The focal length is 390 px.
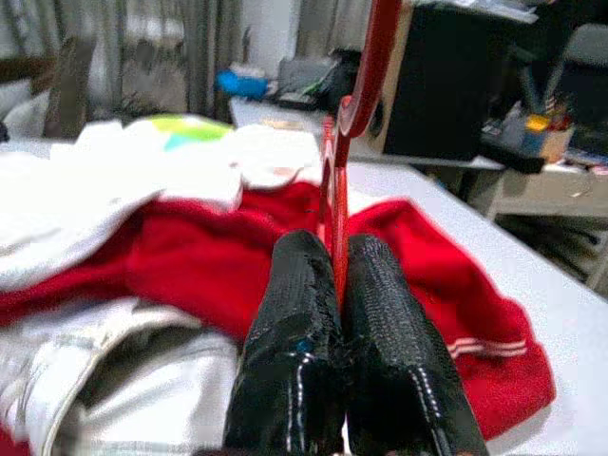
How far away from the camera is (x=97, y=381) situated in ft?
0.630

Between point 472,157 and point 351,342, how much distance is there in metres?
1.060

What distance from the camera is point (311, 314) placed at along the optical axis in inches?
2.39

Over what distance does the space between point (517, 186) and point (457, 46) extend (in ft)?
1.420

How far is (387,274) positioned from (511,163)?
3.554 ft

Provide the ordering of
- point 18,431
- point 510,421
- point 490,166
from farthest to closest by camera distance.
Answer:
point 490,166
point 510,421
point 18,431

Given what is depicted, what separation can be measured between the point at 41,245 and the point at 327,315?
220 millimetres

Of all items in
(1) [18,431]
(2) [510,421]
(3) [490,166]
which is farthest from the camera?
(3) [490,166]

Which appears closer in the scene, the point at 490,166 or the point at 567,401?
the point at 567,401

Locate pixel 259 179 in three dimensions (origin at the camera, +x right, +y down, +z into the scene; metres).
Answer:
(-0.028, -0.031, 0.264)

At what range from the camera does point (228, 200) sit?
0.783 ft

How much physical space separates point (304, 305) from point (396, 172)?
2.717 feet

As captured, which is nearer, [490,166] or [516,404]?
[516,404]

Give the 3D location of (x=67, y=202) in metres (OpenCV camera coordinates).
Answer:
(-0.142, -0.014, 0.236)

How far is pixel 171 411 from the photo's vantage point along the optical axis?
0.195m

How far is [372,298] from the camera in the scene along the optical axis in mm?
68

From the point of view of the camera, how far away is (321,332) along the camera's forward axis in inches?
2.31

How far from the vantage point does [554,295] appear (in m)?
0.435

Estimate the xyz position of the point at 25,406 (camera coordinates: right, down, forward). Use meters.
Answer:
(-0.118, 0.078, 0.168)

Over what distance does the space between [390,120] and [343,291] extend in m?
0.906

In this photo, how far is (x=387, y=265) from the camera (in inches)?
3.04

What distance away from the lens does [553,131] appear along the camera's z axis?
1076mm
